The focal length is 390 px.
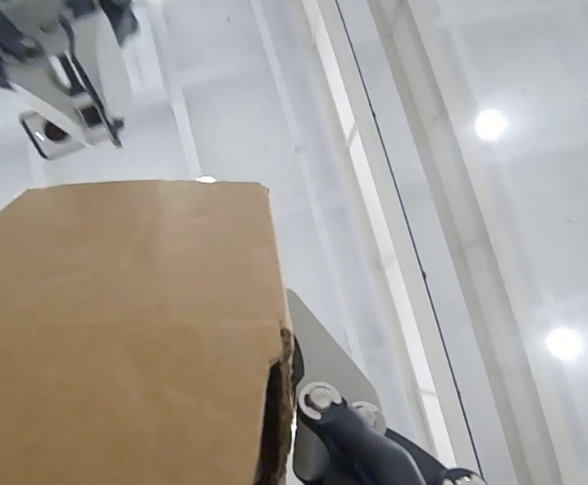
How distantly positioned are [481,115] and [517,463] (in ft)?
17.453

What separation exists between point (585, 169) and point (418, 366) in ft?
13.018

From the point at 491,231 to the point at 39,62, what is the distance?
233.26 inches

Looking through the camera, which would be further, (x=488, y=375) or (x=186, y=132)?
(x=186, y=132)

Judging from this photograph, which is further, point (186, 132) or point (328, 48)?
point (186, 132)

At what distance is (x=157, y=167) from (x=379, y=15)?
468.5cm

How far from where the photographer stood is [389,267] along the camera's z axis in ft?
18.283

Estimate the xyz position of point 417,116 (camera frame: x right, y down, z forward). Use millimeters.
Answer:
(1950, -1990, 6598)

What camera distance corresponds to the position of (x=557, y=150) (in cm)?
623.5

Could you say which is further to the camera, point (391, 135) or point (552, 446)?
point (391, 135)

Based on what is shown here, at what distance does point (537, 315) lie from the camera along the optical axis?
5635mm

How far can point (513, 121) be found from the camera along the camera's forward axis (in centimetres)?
635.8

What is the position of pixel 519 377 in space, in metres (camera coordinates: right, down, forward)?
(3.097, 1.837, 5.250)

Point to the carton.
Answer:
(34, 379)

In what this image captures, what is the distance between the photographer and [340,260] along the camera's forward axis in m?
6.819

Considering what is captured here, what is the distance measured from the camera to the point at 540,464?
16.853 feet

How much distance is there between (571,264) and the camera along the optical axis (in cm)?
581.0

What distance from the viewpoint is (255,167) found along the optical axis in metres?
7.563
